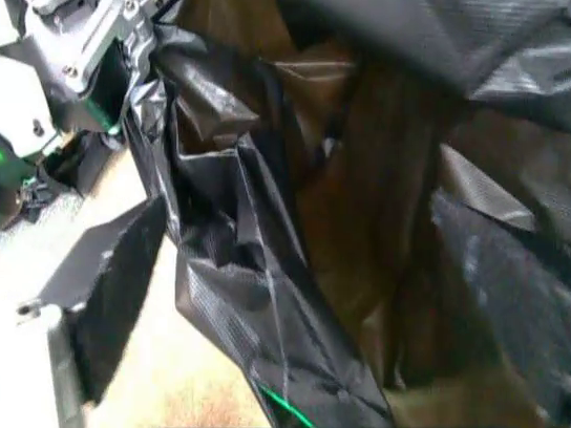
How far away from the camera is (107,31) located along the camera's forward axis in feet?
0.602

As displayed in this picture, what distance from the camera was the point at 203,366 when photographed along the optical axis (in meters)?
0.557

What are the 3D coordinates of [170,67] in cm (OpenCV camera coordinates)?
(-6.9, -6.5, 19.7)

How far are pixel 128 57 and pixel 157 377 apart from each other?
0.499 metres

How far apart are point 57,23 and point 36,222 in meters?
0.869

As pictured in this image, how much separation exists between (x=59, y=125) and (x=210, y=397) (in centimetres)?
43.0

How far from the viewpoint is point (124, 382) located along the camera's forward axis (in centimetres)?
60.9

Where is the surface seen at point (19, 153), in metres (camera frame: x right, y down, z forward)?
(-0.153, -0.026, 0.184)

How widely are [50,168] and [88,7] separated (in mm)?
671

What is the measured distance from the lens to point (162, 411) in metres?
0.566

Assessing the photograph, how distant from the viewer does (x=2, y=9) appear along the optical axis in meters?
0.158

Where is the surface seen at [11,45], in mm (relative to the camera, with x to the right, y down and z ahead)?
(-149, -69, 172)

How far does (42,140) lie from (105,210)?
0.632 meters

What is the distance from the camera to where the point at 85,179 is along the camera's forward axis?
2.605ft

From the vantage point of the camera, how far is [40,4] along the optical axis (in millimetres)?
178

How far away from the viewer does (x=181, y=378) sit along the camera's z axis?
569mm

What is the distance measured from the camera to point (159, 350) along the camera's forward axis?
601mm

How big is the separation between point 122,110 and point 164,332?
466mm
